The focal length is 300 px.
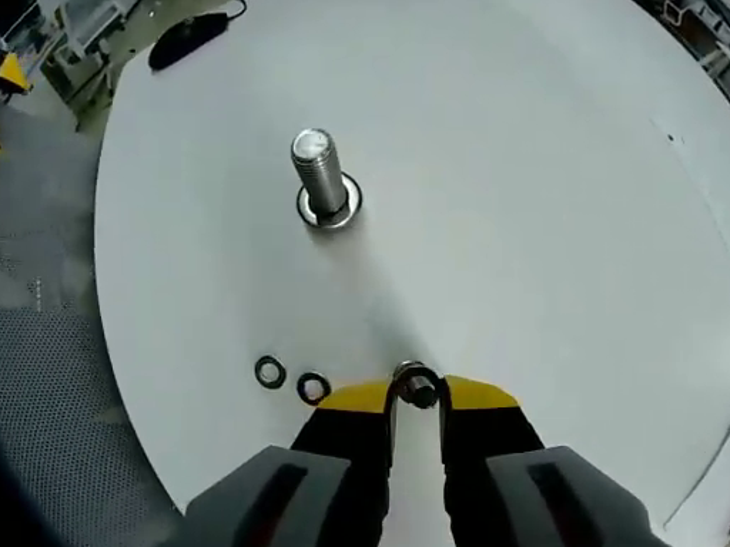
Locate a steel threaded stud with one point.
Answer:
(315, 177)

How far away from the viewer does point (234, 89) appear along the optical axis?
0.215m

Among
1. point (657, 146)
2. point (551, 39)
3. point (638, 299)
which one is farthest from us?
point (551, 39)

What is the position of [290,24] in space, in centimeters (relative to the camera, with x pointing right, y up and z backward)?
(-9.3, 26.2, -23.7)

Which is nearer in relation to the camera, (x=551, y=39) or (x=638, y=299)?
(x=638, y=299)

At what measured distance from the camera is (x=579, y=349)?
0.488ft

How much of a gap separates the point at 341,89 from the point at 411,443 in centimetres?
24.7

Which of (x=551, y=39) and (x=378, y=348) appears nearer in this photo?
(x=378, y=348)

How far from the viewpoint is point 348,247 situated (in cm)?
17.3

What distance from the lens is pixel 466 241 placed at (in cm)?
16.9

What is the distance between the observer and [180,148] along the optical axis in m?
0.203

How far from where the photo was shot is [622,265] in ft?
0.518

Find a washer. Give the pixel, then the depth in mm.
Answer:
(415, 385), 118 mm

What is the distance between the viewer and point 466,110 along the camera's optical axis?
0.633ft

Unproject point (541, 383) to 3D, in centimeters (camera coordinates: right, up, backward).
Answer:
(10.0, -6.7, -14.7)

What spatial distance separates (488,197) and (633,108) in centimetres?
24.7

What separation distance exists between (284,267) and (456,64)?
0.713 ft

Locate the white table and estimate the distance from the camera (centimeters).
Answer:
(543, 164), 17.9 centimeters

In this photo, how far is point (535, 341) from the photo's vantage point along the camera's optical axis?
0.153 meters

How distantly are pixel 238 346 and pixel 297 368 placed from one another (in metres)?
0.038
